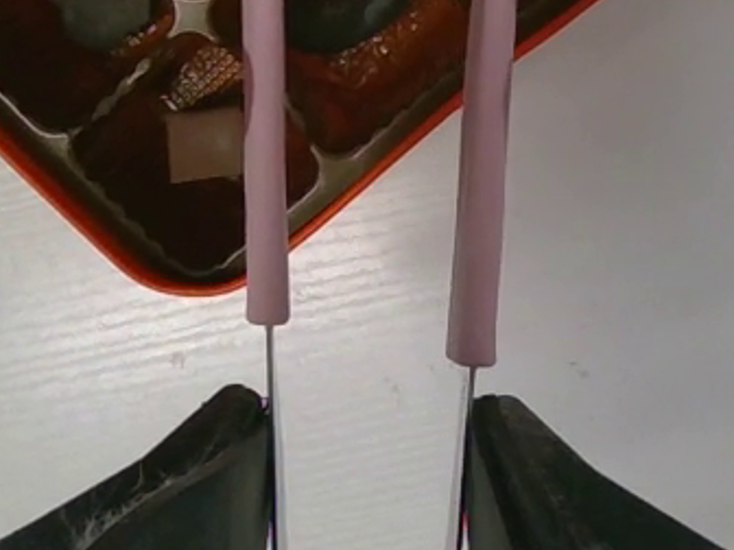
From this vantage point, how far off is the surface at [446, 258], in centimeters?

Its depth is about 26.4cm.

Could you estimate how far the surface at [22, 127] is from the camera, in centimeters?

The camera is 20.0cm from the surface at [22, 127].

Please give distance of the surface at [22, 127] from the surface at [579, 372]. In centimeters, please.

16.7cm

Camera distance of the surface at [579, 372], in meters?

Roughly 0.277m from the viewpoint.

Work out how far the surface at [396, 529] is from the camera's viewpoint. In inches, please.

The camera is 11.9in from the surface at [396, 529].

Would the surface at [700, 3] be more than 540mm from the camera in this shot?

nope

